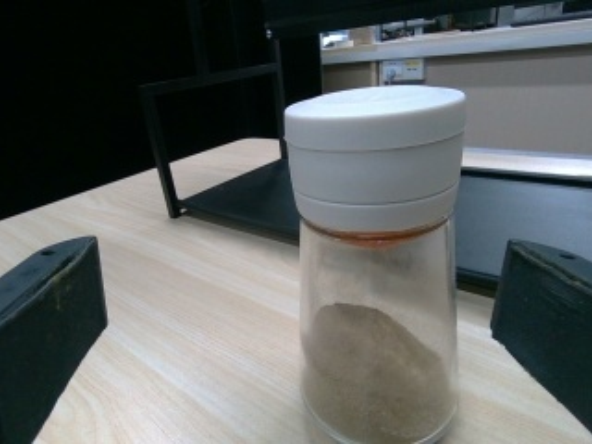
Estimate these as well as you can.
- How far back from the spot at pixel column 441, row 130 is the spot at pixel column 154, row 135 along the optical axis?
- 26.4cm
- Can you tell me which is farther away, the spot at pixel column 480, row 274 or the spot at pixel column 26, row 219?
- the spot at pixel column 26, row 219
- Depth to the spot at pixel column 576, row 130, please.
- 145.8cm
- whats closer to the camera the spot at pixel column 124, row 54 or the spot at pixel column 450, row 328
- the spot at pixel column 450, row 328
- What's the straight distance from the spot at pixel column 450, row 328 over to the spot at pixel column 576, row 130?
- 162.1cm
